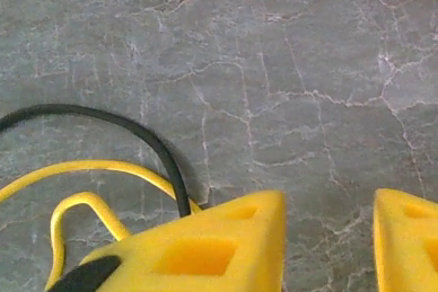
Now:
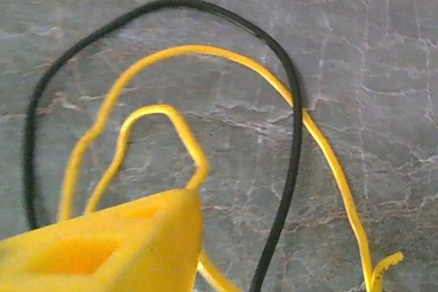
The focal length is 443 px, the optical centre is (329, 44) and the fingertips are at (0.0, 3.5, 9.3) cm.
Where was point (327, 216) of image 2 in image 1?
out of view
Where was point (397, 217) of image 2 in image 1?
out of view
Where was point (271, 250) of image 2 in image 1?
out of view
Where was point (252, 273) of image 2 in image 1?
out of view
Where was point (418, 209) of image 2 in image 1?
[345, 291]
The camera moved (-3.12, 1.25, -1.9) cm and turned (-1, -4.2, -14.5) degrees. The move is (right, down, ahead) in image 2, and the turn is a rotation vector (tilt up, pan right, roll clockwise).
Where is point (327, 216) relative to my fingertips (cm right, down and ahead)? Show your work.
Same point in image 1: out of view, so can't triangulate
Estimated depth ≈ 14.2 cm
Right of the camera = (x - centre x) * depth / focal length = (327 - 329) * 14.2 / 443 = -0.1 cm
Down from the camera = (y - centre y) * depth / focal length = (216 - 44) * 14.2 / 443 = 5.5 cm
From the fingertips = (right, down, depth) - fingertips = (-0.1, 5.5, 14.2) - (0.0, 3.5, 9.3) = (-0.1, 2.0, 4.9) cm
Between the fingers? no
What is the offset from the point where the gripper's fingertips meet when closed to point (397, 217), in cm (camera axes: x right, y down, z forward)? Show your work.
Same point in image 1: out of view, so can't triangulate
Estimated depth ≈ 13.7 cm
Right of the camera = (x - centre x) * depth / focal length = (397 - 329) * 13.7 / 443 = 2.1 cm
Down from the camera = (y - centre y) * depth / focal length = (217 - 44) * 13.7 / 443 = 5.4 cm
From the fingertips = (right, down, depth) - fingertips = (2.1, 5.4, 13.7) - (0.0, 3.5, 9.3) = (2.1, 1.9, 4.4) cm
Between the fingers? no
